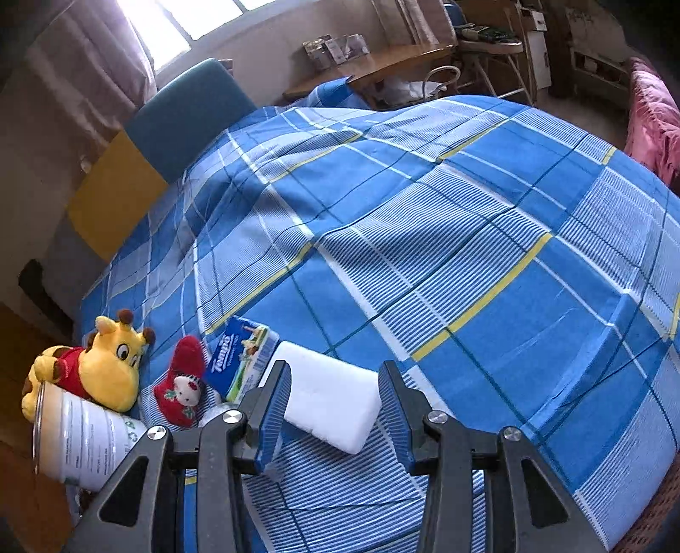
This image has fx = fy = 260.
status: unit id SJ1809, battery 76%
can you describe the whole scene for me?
a robot gripper is reaching over a bed with a blue plaid cover, where a few small items like a plush toy, a tissue pack and a white block are gathered near the front. behind the bed there's a bright window with curtains and a wooden desk with some things on it.
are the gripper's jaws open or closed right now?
open
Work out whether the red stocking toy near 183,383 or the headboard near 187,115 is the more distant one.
The headboard is further away.
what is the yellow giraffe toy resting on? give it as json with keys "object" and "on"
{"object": "yellow giraffe toy", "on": "bed"}
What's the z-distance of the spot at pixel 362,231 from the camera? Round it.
Looks like 0.25 meters.
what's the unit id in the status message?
SJ1809
